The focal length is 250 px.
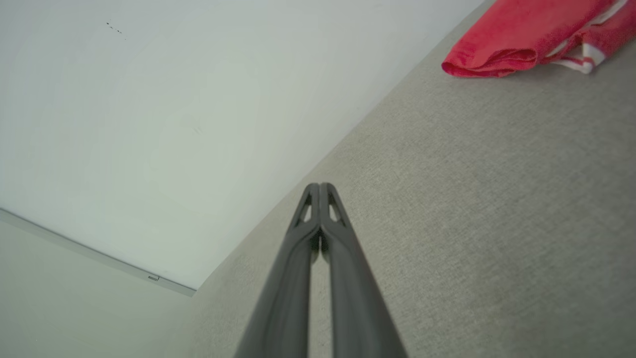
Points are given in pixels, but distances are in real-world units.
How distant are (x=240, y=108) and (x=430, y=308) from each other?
0.586 meters

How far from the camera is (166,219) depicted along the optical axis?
79.5 cm

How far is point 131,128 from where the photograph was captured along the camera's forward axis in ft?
2.088

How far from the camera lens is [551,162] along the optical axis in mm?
160

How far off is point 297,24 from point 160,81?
0.353 meters

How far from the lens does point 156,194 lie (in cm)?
74.3

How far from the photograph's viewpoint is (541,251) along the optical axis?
141 mm

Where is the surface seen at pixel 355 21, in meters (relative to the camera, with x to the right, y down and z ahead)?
(0.085, -0.339, 0.528)

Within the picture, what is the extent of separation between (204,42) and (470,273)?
0.636 meters

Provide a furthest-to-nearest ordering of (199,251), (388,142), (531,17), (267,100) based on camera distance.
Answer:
(199,251) > (267,100) > (388,142) > (531,17)

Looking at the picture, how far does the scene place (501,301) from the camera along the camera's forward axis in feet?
0.470

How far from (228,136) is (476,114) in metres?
0.576

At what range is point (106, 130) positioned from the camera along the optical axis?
0.637 metres

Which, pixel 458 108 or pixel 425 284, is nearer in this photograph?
pixel 425 284

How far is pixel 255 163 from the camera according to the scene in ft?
2.280

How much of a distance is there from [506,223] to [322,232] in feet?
0.501

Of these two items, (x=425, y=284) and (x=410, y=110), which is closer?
(x=425, y=284)

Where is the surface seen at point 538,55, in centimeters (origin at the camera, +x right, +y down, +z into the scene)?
(16.8, -9.2, 17.7)

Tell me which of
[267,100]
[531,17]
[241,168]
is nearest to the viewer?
[531,17]

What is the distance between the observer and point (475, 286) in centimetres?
15.7

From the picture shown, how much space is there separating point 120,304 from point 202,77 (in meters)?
0.868

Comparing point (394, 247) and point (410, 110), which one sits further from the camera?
point (410, 110)

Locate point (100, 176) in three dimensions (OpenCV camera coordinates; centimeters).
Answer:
(-64.2, -0.1, 70.8)
